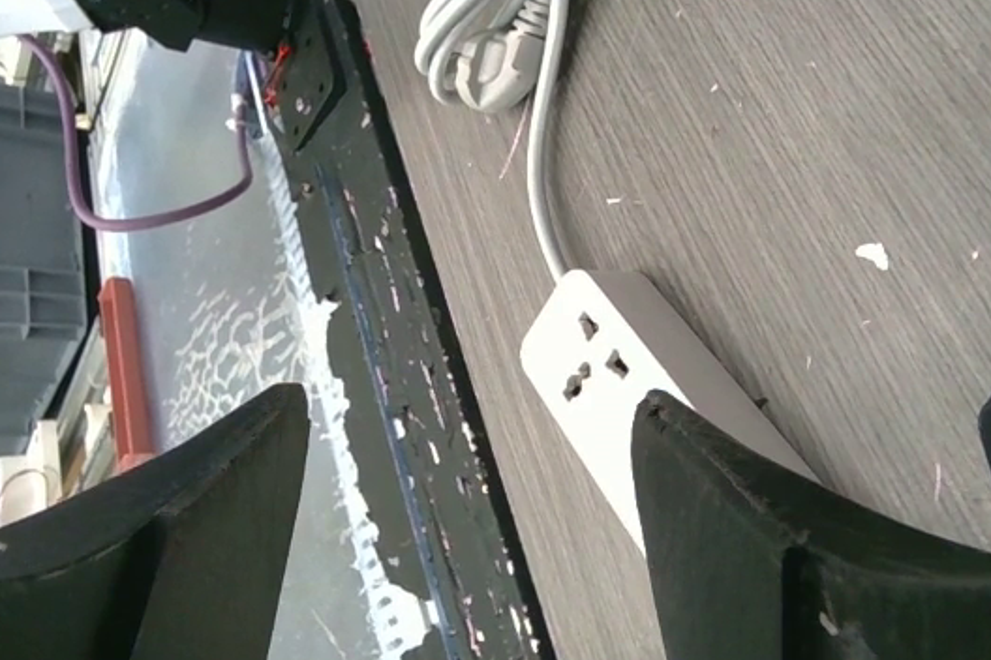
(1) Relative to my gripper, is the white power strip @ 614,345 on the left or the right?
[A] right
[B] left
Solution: [A]
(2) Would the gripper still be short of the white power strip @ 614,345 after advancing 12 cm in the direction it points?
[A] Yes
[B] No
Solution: [B]
